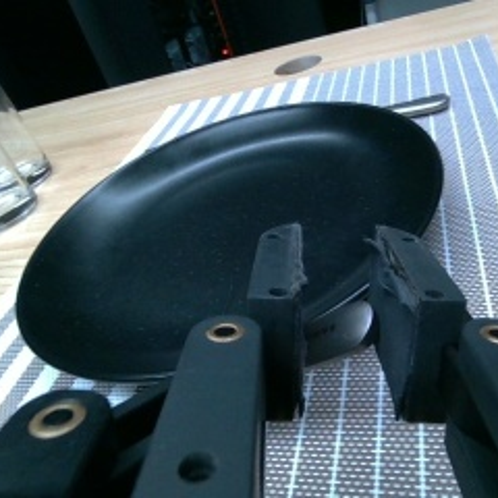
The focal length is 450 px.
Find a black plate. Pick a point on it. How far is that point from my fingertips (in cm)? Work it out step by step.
Where the fingertips would meet: at (335, 275), depth ≈ 11.2 cm
Black plate: at (140, 264), depth ≈ 23.7 cm
Ahead = object depth − fingertip depth = 23.7 − 11.2 = 12.5 cm
Right of the fingertips ≈ -9.3 cm
Down from the fingertips ≈ 0.2 cm
Distance = √(ahead² + right² + down²) = √(12.5² + (-9.3)² + 0.2²) = 15.6 cm
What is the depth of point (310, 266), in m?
0.198
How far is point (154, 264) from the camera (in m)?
0.234
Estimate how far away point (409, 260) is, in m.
0.089
